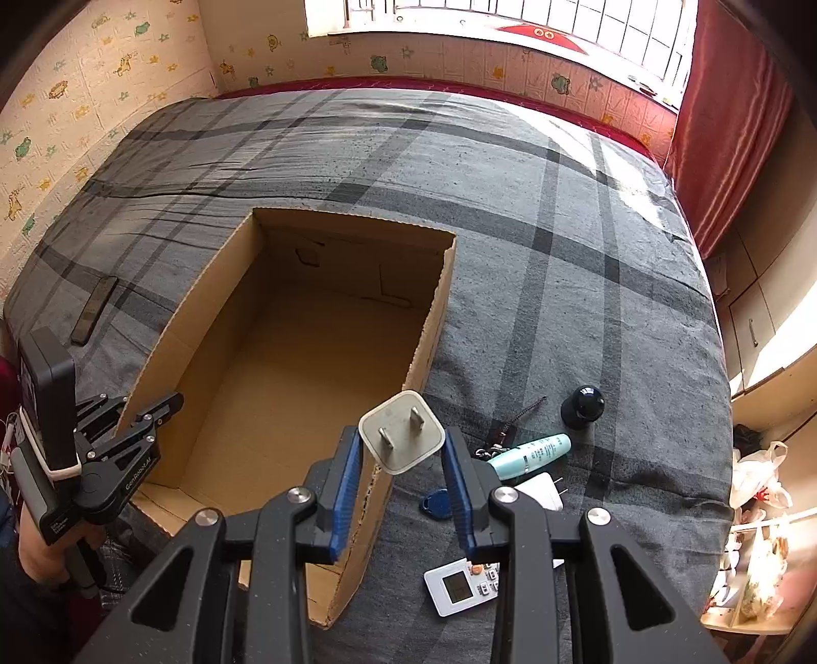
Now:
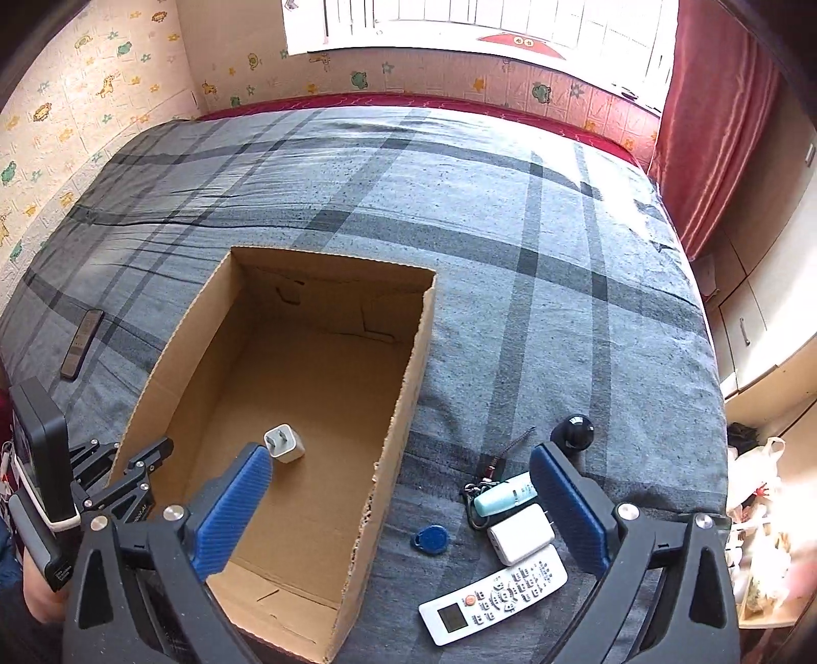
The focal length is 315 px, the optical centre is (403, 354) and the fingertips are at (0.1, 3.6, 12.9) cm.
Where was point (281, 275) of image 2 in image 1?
[302, 236]
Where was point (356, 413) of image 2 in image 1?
[370, 373]
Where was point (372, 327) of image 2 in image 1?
[389, 291]
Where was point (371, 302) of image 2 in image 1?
[389, 265]
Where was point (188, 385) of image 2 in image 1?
[203, 339]
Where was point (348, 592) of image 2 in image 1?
[351, 559]
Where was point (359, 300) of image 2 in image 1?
[378, 263]
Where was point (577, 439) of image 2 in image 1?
[587, 409]
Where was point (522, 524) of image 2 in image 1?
[532, 491]
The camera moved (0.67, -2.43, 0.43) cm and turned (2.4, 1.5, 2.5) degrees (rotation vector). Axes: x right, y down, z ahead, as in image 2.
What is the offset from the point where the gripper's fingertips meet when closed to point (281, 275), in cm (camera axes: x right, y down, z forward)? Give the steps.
Match in image 1: (302, 236)
Lens distortion: too large to triangulate
Estimated depth ≈ 29.5 cm
Right of the camera ≈ -12.3 cm
Down from the camera ≈ -8.0 cm
From the fingertips = (right, down, depth) - fingertips = (-12.3, -8.0, 29.5) - (0.1, 3.6, 12.9) = (-12.4, -11.6, 16.6) cm
Is that point where the fingertips would close? no
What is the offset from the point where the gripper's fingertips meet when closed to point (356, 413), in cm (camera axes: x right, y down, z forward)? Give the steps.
Match in image 1: (370, 373)
Lens distortion: small
Corrected for the turn = (370, 373) rotated by (-2.4, -1.5, -2.5) degrees = (363, 388)
Parallax in y = 388 - 413 = -25 px
Pixels from centre = 388 - 354 = 34 px
Depth = (focal length · move down - pixels from centre · move ahead) / parallax = (315 · (-2.43) - 34 · 0.43) / (-25) = (-765.45 - 14.62) / (-25) = -780.07 / (-25) = 31.2 cm
Right of the camera ≈ -4.7 cm
Down from the camera ≈ 6.0 cm
From the fingertips = (right, down, depth) - fingertips = (-4.7, 6.0, 31.2) - (0.1, 3.6, 12.9) = (-4.8, 2.4, 18.3) cm
Is that point where the fingertips would close? no
